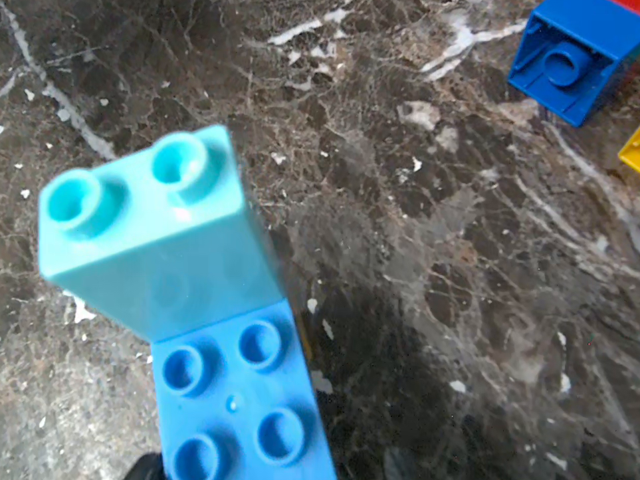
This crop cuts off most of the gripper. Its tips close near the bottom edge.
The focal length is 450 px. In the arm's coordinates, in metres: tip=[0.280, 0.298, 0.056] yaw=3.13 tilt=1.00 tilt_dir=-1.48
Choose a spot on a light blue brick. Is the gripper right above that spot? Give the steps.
Light blue brick: pixel (147, 235)
Where the gripper would land: (268, 473)
Offset right in the image ~ -0.010 m
Offset up in the image ~ 0.026 m
Image right, in the arm's axes = (cos(yaw), sin(yaw)) = (cos(3.13), sin(3.13)) = (-1.000, 0.012)
Image up, in the arm's axes = (-sin(yaw), cos(yaw)) = (-0.012, -1.000)
Move = offset right * image right + offset up * image up = -0.010 * (-1.000, 0.012) + 0.026 * (-0.012, -1.000) = (0.010, -0.026) m
Goal = tip + move = (0.280, 0.298) + (0.010, -0.026) = (0.290, 0.272) m
Distance to move = sqrt(0.010**2 + (-0.026)**2) = 0.028 m
Lined up (within 0.02 m)? 0.028 >= 0.02, so no
